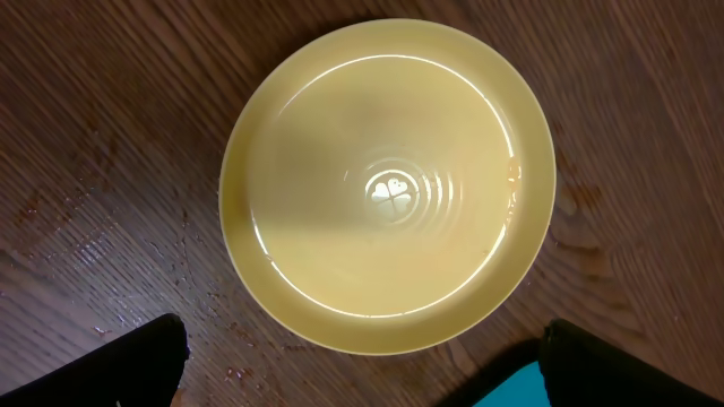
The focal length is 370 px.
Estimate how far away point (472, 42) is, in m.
0.185
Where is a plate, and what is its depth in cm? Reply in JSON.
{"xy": [388, 179], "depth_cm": 22.1}
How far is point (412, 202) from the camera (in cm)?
22.7
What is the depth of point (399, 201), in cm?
22.6
